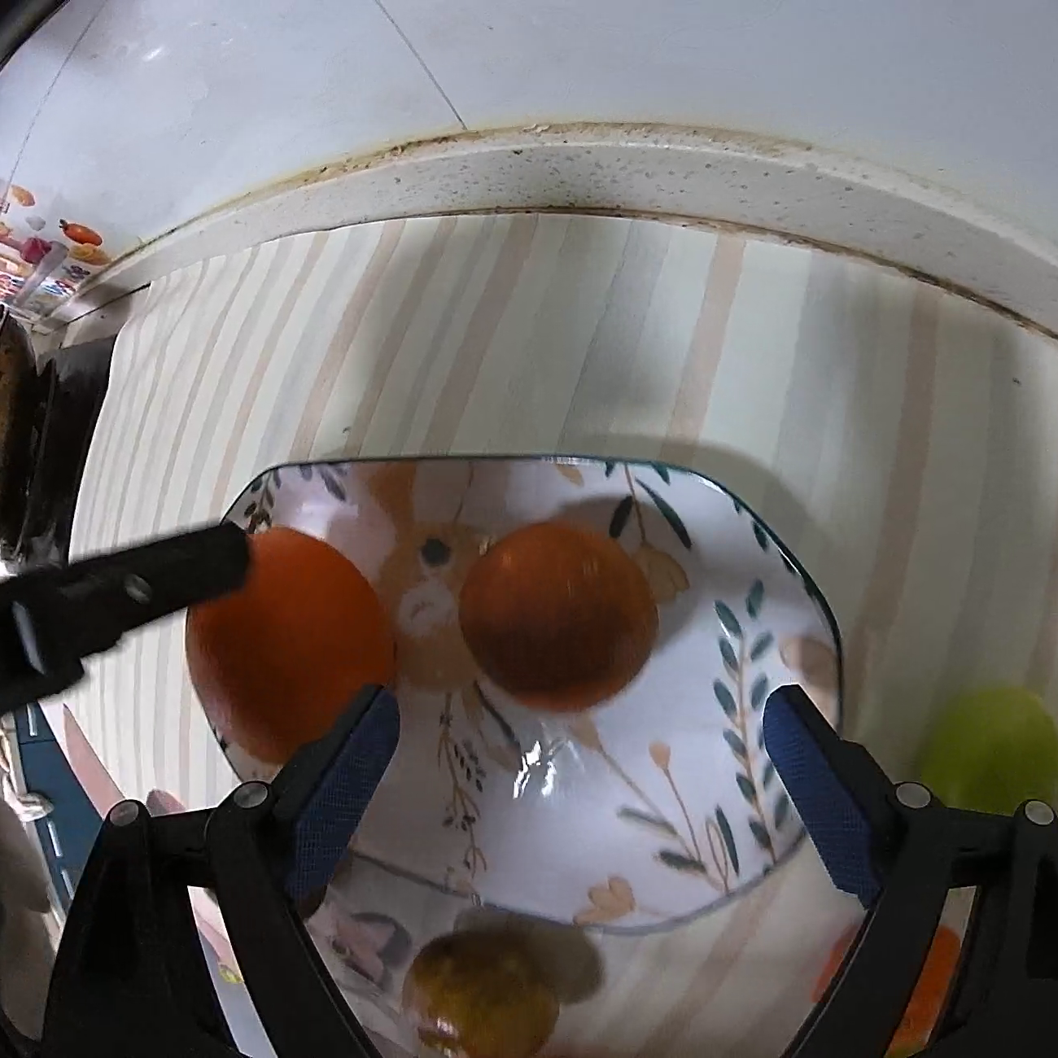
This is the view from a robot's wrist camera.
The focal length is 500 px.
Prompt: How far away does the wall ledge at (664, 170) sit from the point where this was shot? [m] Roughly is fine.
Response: 0.15 m.

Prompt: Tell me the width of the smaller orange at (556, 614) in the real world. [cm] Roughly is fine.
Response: 5 cm.

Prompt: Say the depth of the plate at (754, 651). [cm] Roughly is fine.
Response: 15 cm.

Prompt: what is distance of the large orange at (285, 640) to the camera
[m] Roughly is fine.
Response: 0.13 m.

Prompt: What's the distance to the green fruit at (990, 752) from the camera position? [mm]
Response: 133 mm.

